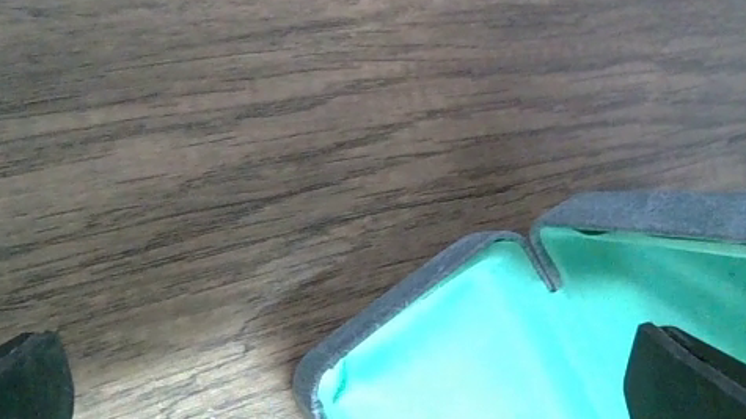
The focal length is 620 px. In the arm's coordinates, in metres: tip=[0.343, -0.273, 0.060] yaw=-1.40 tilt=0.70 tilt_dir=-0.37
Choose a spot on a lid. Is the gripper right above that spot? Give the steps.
Lid: pixel (467, 394)
Spot straight below the gripper: (261, 325)
Error right in the picture ~ 0.051 m
Error up in the picture ~ -0.019 m
Picture right, in the arm's axes = (cos(yaw), sin(yaw)) = (cos(-1.40), sin(-1.40)) = (0.170, -0.985)
Picture up, in the arm's axes = (-sin(yaw), cos(yaw)) = (0.985, 0.170)
Move = error right * picture right + error up * picture up = 0.051 * (0.170, -0.985) + (-0.019) * (0.985, 0.170) = (-0.010, -0.053) m
Goal = tip + move = (0.343, -0.273) + (-0.010, -0.053) = (0.333, -0.326) m
Length of the move = sqrt((-0.010)**2 + (-0.053)**2) = 0.054 m
Lined up (within 0.02 m)? 0.054 >= 0.02, so no
